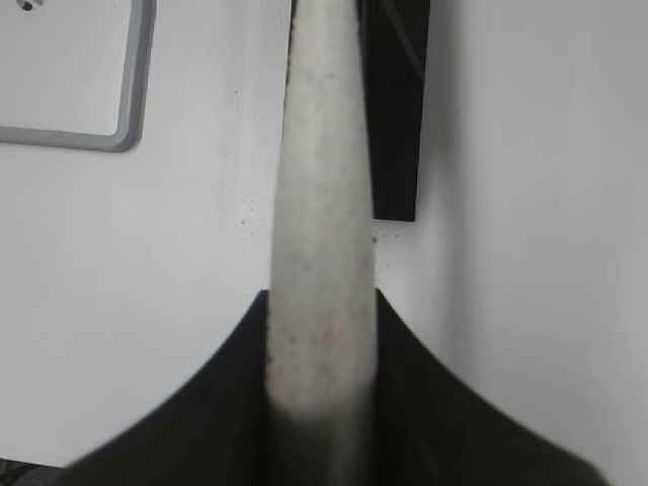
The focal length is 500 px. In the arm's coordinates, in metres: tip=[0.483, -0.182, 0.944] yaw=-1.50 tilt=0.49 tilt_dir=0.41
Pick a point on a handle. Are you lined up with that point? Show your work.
Handle: pixel (319, 223)
Where the gripper would land: (321, 328)
Error right in the image ≈ 0.007 m
Error up in the image ≈ 0.024 m
Image right, in the arm's axes = (cos(yaw), sin(yaw)) = (cos(-1.50), sin(-1.50)) = (0.071, -0.997)
Image up, in the arm's axes = (-sin(yaw), cos(yaw)) = (0.997, 0.071)
Move = error right × image right + error up × image up = 0.007 × (0.071, -0.997) + 0.024 × (0.997, 0.071) = (0.024, -0.005) m
Target = tip + move = (0.483, -0.182) + (0.024, -0.005) = (0.507, -0.187) m
Length of the move = √(0.024² + (-0.005)²) = 0.025 m
Lined up (within 0.02 m)? 0.025 ≥ 0.02, so no
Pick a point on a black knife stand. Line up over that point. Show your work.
Black knife stand: pixel (397, 110)
Where the gripper would land: (321, 328)
Error right in the image ≈ 0.020 m
Error up in the image ≈ 0.094 m
Image right, in the arm's axes = (cos(yaw), sin(yaw)) = (cos(-1.50), sin(-1.50)) = (0.071, -0.997)
Image up, in the arm's axes = (-sin(yaw), cos(yaw)) = (0.997, 0.071)
Move = error right × image right + error up × image up = 0.020 × (0.071, -0.997) + 0.094 × (0.997, 0.071) = (0.095, -0.013) m
Target = tip + move = (0.483, -0.182) + (0.095, -0.013) = (0.578, -0.195) m
Length of the move = √(0.095² + (-0.013)²) = 0.096 m
Lined up to begin with (within 0.02 m)? 0.096 ≥ 0.02, so no
